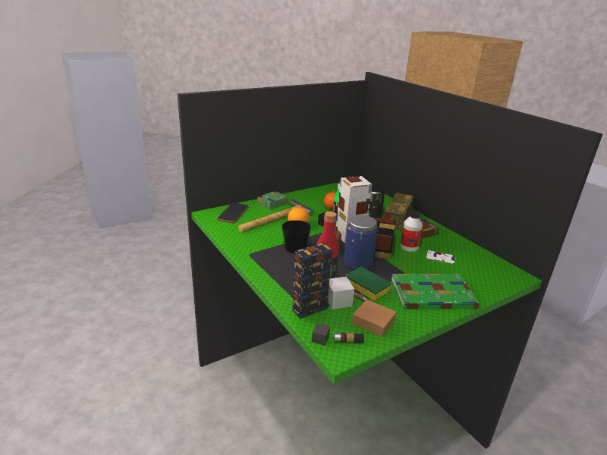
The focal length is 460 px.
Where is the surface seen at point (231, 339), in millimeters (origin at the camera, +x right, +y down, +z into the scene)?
(-319, 498, 2027)

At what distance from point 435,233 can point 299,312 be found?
0.67 meters

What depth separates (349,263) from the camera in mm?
1353

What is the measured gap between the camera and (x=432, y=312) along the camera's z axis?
3.941 feet

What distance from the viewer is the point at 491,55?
7.254 ft

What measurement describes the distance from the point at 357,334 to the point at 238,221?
693 millimetres

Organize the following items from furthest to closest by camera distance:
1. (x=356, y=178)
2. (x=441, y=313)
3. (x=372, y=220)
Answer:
(x=356, y=178) > (x=372, y=220) > (x=441, y=313)

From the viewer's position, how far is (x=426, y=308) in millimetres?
1209

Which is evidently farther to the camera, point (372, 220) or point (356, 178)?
point (356, 178)

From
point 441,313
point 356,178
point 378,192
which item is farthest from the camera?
point 378,192

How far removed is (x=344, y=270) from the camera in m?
1.36

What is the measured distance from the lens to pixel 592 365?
83.66 inches

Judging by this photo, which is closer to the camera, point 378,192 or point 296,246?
point 296,246

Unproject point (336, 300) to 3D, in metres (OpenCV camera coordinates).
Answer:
(0.085, 0.189, 1.177)

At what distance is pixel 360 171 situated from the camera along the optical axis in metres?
1.99

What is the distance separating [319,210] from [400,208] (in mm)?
301

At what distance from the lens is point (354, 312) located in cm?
113.4

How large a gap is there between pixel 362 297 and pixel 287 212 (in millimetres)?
527

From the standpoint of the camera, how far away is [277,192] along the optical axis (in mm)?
1770

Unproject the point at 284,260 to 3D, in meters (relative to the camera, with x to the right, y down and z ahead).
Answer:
(-0.059, 0.101, 1.388)

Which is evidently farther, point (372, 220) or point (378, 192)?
point (378, 192)

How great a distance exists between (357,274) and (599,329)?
1.79 metres

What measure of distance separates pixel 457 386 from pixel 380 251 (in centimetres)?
73.3
